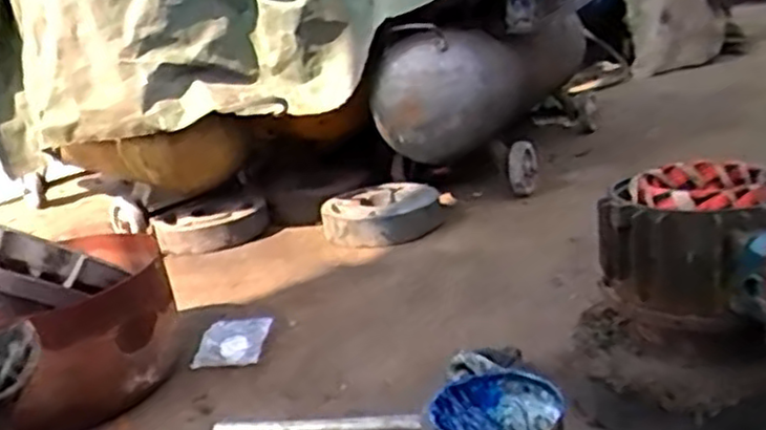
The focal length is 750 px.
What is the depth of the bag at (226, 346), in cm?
111.1
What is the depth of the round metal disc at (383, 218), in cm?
156.6
